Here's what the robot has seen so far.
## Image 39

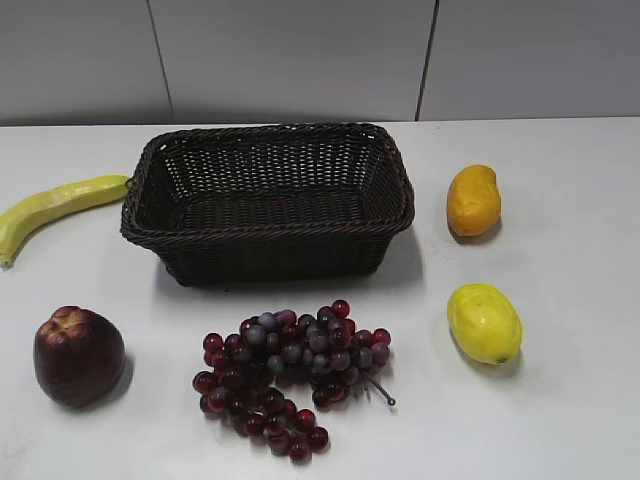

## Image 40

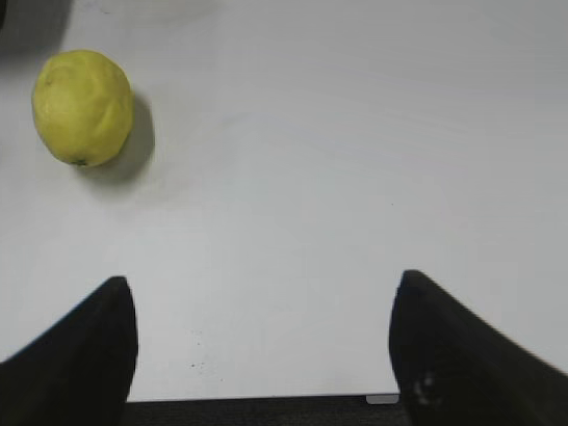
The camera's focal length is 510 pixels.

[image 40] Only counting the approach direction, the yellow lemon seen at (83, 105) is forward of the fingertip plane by 23 cm.
